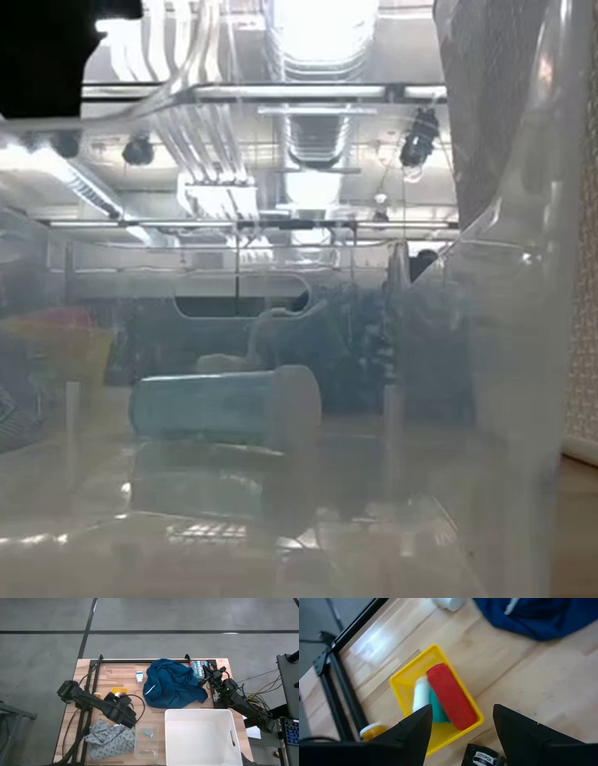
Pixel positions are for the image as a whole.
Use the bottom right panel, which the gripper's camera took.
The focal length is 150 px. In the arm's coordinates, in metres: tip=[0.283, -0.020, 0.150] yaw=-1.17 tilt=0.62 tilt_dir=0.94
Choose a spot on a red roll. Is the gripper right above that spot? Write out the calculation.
Red roll: pixel (451, 696)
Going straight down, the gripper lands at: (488, 709)
Gap right in the image ≈ -0.047 m
Gap up in the image ≈ 0.019 m
Image right, in the arm's axes = (cos(yaw), sin(yaw)) = (cos(-1.17), sin(-1.17)) = (0.390, -0.921)
Image up, in the arm's axes = (-sin(yaw), cos(yaw)) = (0.921, 0.390)
Move = gap right × image right + gap up × image up = -0.047 × (0.390, -0.921) + 0.019 × (0.921, 0.390) = (-0.001, 0.051) m
Goal = tip + move = (0.283, -0.020) + (-0.001, 0.051) = (0.282, 0.031) m
Length of the move = √((-0.001)² + 0.051²) = 0.051 m
Lined up (within 0.02 m)? 0.051 ≥ 0.02, so no
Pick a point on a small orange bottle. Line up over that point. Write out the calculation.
Small orange bottle: pixel (371, 731)
Going straight down, the gripper lands at: (488, 709)
Gap right in the image ≈ -0.229 m
Gap up in the image ≈ -0.045 m
Image right, in the arm's axes = (cos(yaw), sin(yaw)) = (cos(-1.17), sin(-1.17)) = (0.390, -0.921)
Image up, in the arm's axes = (-sin(yaw), cos(yaw)) = (0.921, 0.390)
Move = gap right × image right + gap up × image up = -0.229 × (0.390, -0.921) + (-0.045) × (0.921, 0.390) = (-0.131, 0.193) m
Goal = tip + move = (0.283, -0.020) + (-0.131, 0.193) = (0.152, 0.173) m
Length of the move = √((-0.131)² + 0.193²) = 0.233 m
Lined up already (within 0.02 m)? 0.233 ≥ 0.02, so no
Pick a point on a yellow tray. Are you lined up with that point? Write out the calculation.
Yellow tray: pixel (402, 686)
Going straight down, the gripper lands at: (488, 709)
Gap right in the image ≈ -0.161 m
Gap up in the image ≈ 0.045 m
Image right, in the arm's axes = (cos(yaw), sin(yaw)) = (cos(-1.17), sin(-1.17)) = (0.390, -0.921)
Image up, in the arm's axes = (-sin(yaw), cos(yaw)) = (0.921, 0.390)
Move = gap right × image right + gap up × image up = -0.161 × (0.390, -0.921) + 0.045 × (0.921, 0.390) = (-0.021, 0.166) m
Goal = tip + move = (0.283, -0.020) + (-0.021, 0.166) = (0.262, 0.146) m
Length of the move = √((-0.021)² + 0.166²) = 0.167 m
Lined up (within 0.02 m)? 0.167 ≥ 0.02, so no
